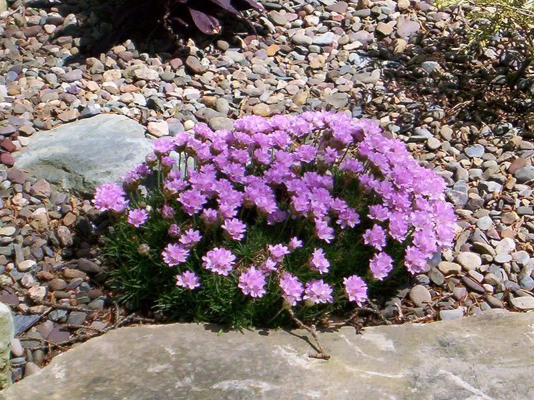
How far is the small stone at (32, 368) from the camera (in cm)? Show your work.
Edge pixels: (24, 369), (40, 369)
Actual size: about 6.5 cm
Size in the image = 40 - 24 = 16 px
Focal length: about 680 px
Distance from the camera = focal length * actual size / size in the image = 680 * 6.5 / 16 = 276.2 cm
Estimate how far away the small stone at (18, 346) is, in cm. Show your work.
Edge pixels: (13, 338), (21, 356)
Actual size: about 8.1 cm
Size in the image = sqrt((21 - 13)^2 + (356 - 338)^2) = 20 px
Distance from the camera = focal length * actual size / size in the image = 680 * 8.1 / 20 = 275.4 cm
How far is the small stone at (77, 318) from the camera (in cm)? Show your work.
Edge pixels: (67, 318), (85, 318)
Actual size: about 8.0 cm
Size in the image = 85 - 67 = 18 px
Distance from the camera = focal length * actual size / size in the image = 680 * 8.0 / 18 = 302.2 cm
